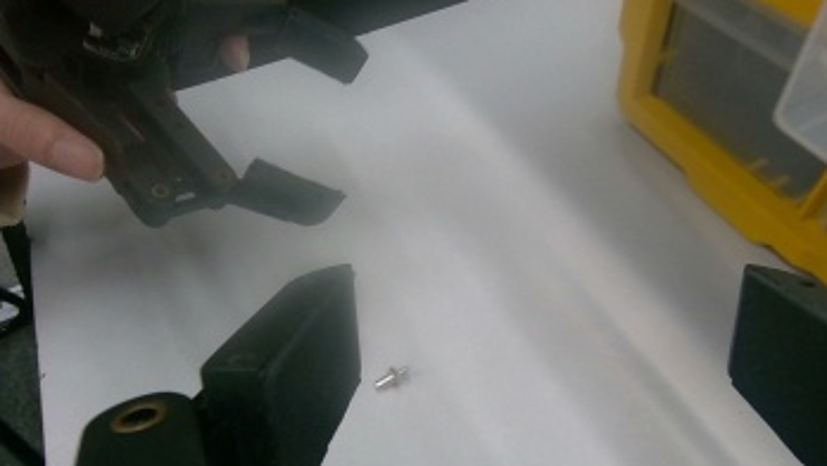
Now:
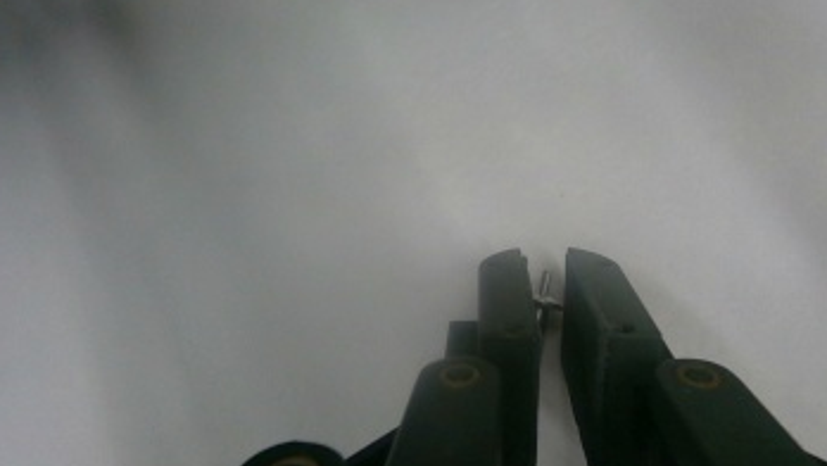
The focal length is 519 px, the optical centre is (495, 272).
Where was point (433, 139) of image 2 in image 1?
[355, 297]
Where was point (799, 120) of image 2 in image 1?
[523, 279]
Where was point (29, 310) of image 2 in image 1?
[150, 388]
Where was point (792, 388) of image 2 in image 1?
[515, 393]
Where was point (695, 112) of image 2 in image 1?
[477, 279]
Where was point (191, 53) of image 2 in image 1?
[238, 264]
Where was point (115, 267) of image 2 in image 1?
[195, 365]
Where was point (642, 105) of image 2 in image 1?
[453, 277]
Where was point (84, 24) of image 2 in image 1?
[184, 254]
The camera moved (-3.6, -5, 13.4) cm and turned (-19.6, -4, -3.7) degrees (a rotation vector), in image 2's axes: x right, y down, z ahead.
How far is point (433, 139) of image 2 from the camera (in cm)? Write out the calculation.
Match in image 1: (355, 297)
Lens distortion: small
With the camera's turn undone = (355, 297) rotated by (19.6, 4, 3.7) degrees = (393, 108)
Parallax in x = 393 - 433 = -40 px
Pixels from centre = 393 - 495 = -102 px
Depth = (focal length * move right - pixels from centre * move ahead) / parallax = (519 * (-3.6) - (-102) * 13.4) / (-40) = (-1868.4 - (-1366.8)) / (-40) = -501.6 / (-40) = 12.5 cm
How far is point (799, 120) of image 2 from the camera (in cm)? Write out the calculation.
Match in image 1: (523, 279)
Lens distortion: small
With the camera's turn undone = (523, 279) rotated by (19.6, 4, 3.7) degrees = (568, 98)
Parallax in x = 568 - 799 = -231 px
Pixels from centre = 568 - 495 = 73 px
Depth = (focal length * move right - pixels from centre * move ahead) / parallax = (519 * (-3.6) - 73 * 13.4) / (-231) = (-1868.4 - 978.2) / (-231) = -2846.6 / (-231) = 12.3 cm
